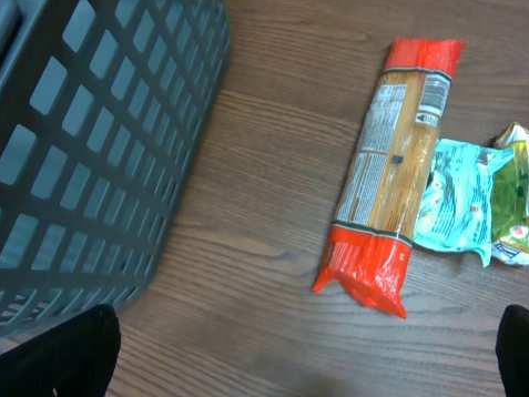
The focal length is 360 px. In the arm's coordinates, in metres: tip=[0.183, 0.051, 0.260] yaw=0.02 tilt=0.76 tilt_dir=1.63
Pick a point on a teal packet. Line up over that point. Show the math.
Teal packet: at (451, 228)
Going straight down, the gripper lands at: (311, 315)
Error right in the image ≈ 0.133 m
Error up in the image ≈ 0.079 m
Image right, in the arm's axes = (cos(yaw), sin(yaw)) = (cos(0.02), sin(0.02)) = (1.000, 0.020)
Image up, in the arm's axes = (-sin(yaw), cos(yaw)) = (-0.020, 1.000)
Move = error right × image right + error up × image up = 0.133 × (1.000, 0.020) + 0.079 × (-0.020, 1.000) = (0.131, 0.082) m
Target = tip + move = (0.183, 0.051) + (0.131, 0.082) = (0.314, 0.133) m
Length of the move = √(0.131² + 0.082²) = 0.155 m
Lined up before moving (within 0.02 m)? 0.155 ≥ 0.02, so no
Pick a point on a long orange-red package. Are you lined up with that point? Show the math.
Long orange-red package: at (368, 247)
Going straight down, the gripper lands at: (311, 315)
Error right in the image ≈ 0.053 m
Error up in the image ≈ 0.060 m
Image right, in the arm's axes = (cos(yaw), sin(yaw)) = (cos(0.02), sin(0.02)) = (1.000, 0.020)
Image up, in the arm's axes = (-sin(yaw), cos(yaw)) = (-0.020, 1.000)
Move = error right × image right + error up × image up = 0.053 × (1.000, 0.020) + 0.060 × (-0.020, 1.000) = (0.052, 0.061) m
Target = tip + move = (0.183, 0.051) + (0.052, 0.061) = (0.235, 0.112) m
Length of the move = √(0.052² + 0.061²) = 0.080 m
Lined up (within 0.02 m)? 0.080 ≥ 0.02, so no
